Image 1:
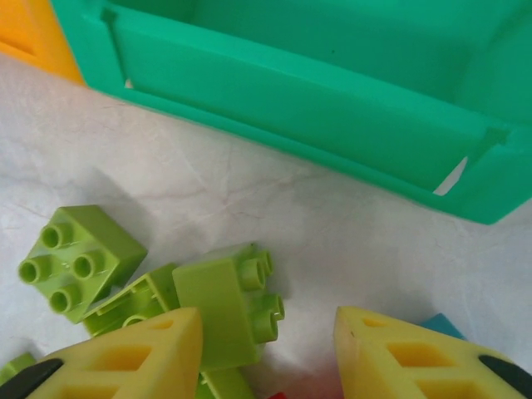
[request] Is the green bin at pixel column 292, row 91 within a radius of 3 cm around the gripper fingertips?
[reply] No
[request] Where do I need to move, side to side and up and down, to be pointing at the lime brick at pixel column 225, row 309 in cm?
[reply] 1.2 cm to the left / 0.4 cm up
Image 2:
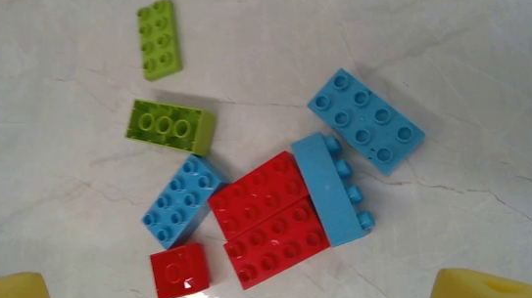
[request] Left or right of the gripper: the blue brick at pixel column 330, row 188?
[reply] Right
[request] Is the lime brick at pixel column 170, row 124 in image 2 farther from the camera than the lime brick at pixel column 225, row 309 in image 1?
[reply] Yes
